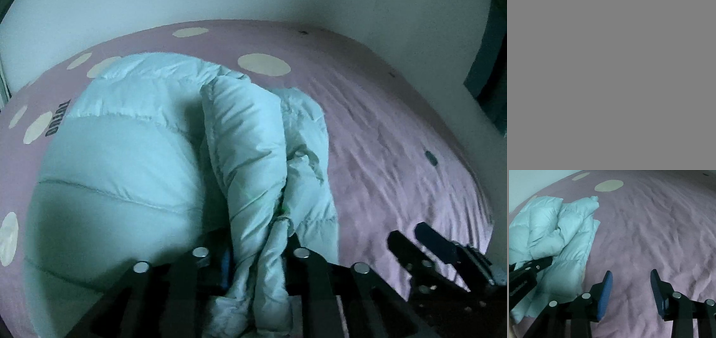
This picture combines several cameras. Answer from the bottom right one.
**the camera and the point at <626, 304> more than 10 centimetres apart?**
yes

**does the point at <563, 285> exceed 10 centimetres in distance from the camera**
yes

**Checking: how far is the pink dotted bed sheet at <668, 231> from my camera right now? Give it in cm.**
19.7 centimetres, roughly.

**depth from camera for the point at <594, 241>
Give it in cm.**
23.1 centimetres, roughly.

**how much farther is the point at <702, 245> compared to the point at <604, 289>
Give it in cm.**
Roughly 7.0 centimetres farther from the camera.

